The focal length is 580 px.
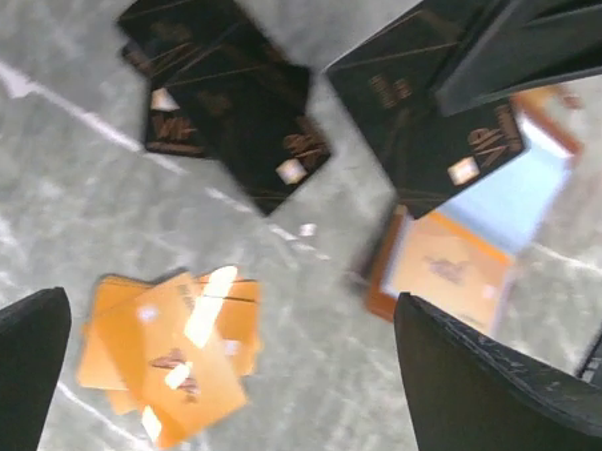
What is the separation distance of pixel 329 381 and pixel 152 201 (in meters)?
0.153

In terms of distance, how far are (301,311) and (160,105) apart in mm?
138

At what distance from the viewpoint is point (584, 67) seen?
20.2 centimetres

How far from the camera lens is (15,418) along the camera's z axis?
0.113 m

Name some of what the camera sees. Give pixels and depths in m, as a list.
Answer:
- open brown card holder [518, 196]: 0.365 m
- orange-tan card [449, 268]: 0.347 m

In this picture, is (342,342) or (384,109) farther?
(342,342)

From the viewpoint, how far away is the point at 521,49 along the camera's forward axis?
19.9 centimetres

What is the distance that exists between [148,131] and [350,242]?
0.131 meters

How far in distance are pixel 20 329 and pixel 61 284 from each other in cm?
16.1

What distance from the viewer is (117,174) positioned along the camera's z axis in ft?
0.886

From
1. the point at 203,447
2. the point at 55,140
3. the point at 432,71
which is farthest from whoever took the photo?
the point at 203,447

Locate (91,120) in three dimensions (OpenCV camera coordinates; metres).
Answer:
(-0.097, -0.049, 0.260)

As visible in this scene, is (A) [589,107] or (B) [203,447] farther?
(A) [589,107]

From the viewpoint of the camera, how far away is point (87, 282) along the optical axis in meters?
0.272

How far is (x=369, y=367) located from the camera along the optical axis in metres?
0.355

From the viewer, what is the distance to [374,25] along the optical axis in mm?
316

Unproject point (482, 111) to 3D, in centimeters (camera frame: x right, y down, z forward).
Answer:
(6.6, -4.2, 21.8)

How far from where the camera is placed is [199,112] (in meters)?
0.277
